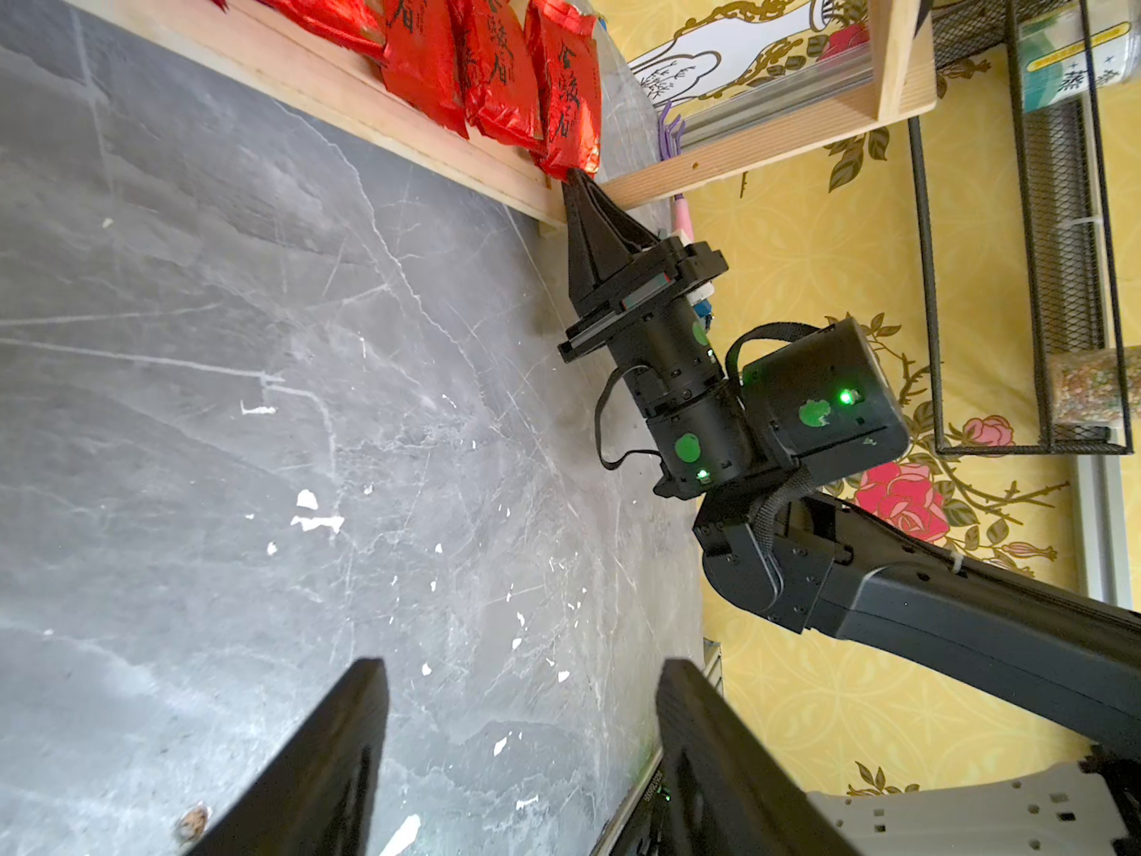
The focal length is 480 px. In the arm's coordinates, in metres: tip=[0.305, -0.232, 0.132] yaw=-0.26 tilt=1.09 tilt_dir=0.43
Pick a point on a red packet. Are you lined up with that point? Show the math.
Red packet: pixel (418, 55)
Spot straight below the gripper: (212, 599)
Offset right in the image ≈ 0.050 m
Offset up in the image ≈ 0.214 m
Image right, in the arm's axes = (cos(yaw), sin(yaw)) = (cos(-0.26), sin(-0.26)) = (0.966, -0.257)
Image up, in the arm's axes = (-sin(yaw), cos(yaw)) = (0.257, 0.966)
Move = offset right · image right + offset up · image up = 0.050 · (0.966, -0.257) + 0.214 · (0.257, 0.966) = (0.103, 0.194) m
Target = tip + move = (0.305, -0.232) + (0.103, 0.194) = (0.408, -0.038) m
Length of the move = √(0.103² + 0.194²) = 0.220 m
Lined up (within 0.02 m)? 0.220 ≥ 0.02, so no
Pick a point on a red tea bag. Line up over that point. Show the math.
Red tea bag: pixel (499, 90)
Spot straight below the gripper: (212, 599)
Offset right in the image ≈ 0.095 m
Offset up in the image ≈ 0.223 m
Image right, in the arm's axes = (cos(yaw), sin(yaw)) = (cos(-0.26), sin(-0.26)) = (0.966, -0.257)
Image up, in the arm's axes = (-sin(yaw), cos(yaw)) = (0.257, 0.966)
Move = offset right · image right + offset up · image up = 0.095 · (0.966, -0.257) + 0.223 · (0.257, 0.966) = (0.149, 0.191) m
Target = tip + move = (0.305, -0.232) + (0.149, 0.191) = (0.454, -0.041) m
Length of the move = √(0.149² + 0.191²) = 0.242 m
Lined up to begin with (within 0.02 m)? 0.242 ≥ 0.02, so no
